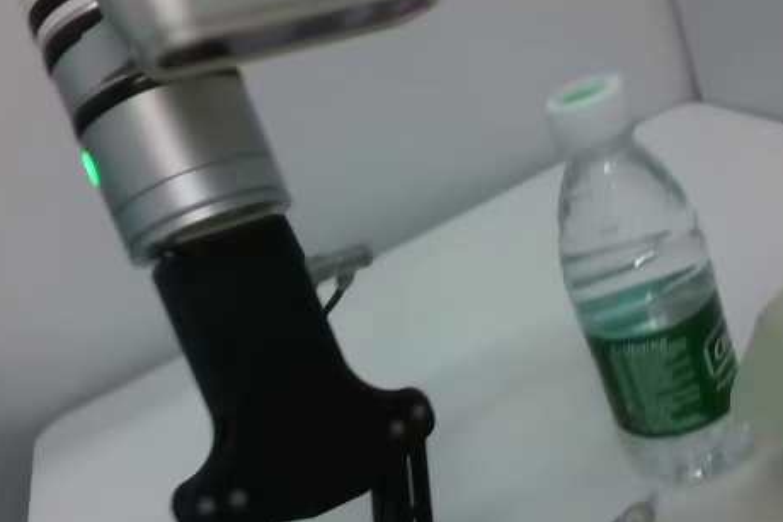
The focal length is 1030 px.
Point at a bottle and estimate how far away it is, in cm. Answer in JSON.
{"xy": [632, 245], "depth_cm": 41.3}
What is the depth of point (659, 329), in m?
0.422
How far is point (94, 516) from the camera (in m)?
0.649
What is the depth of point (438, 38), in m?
0.805
